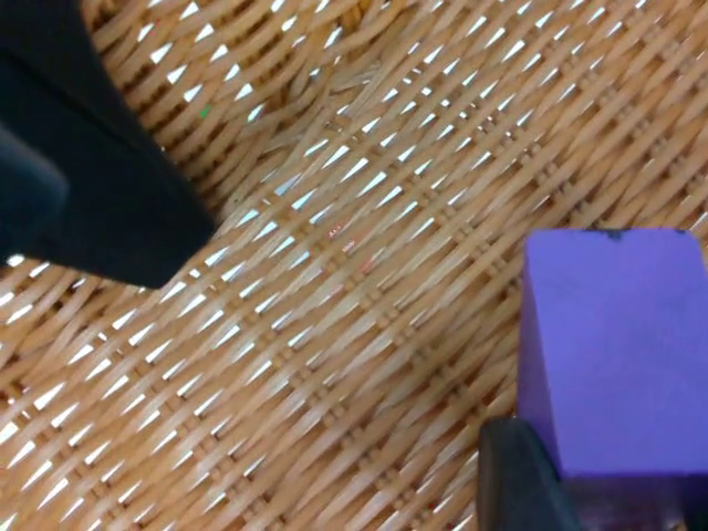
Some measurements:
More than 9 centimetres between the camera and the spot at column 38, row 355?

Yes.

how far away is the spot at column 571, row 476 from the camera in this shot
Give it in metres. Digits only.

0.10

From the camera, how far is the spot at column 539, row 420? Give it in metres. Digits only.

0.12

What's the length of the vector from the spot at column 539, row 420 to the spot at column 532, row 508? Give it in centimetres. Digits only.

4

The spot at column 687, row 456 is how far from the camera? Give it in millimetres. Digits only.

103

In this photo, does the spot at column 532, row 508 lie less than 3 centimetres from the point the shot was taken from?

No.

